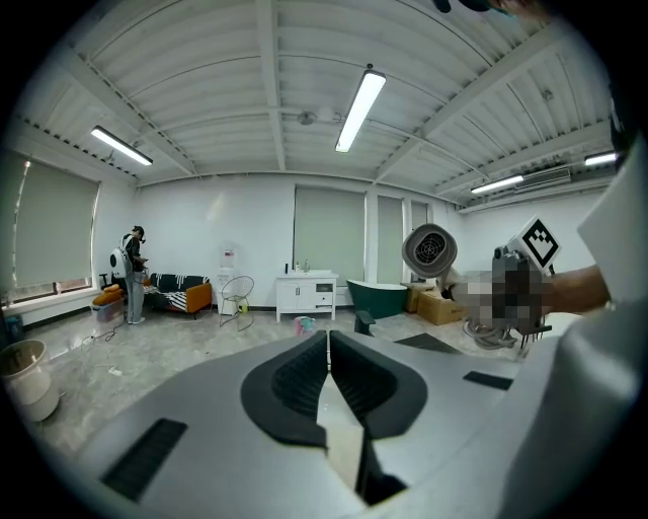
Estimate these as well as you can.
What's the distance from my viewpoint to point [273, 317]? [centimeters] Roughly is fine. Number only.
244
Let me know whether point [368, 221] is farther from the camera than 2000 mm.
yes
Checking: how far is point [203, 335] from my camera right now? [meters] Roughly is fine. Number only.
1.59
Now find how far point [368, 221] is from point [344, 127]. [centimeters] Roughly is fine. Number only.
202
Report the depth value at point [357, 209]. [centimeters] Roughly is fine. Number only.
314
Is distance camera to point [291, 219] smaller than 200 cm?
no
